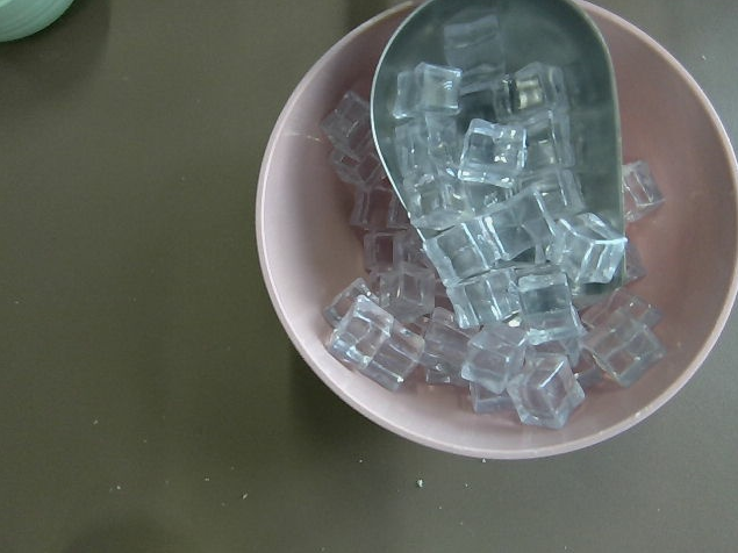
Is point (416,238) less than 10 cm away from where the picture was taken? No.
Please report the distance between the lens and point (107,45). 35 cm.
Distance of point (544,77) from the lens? 23 cm.
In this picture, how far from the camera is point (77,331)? 32 cm.
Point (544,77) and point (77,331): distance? 29 cm.
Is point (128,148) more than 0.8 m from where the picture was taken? No.
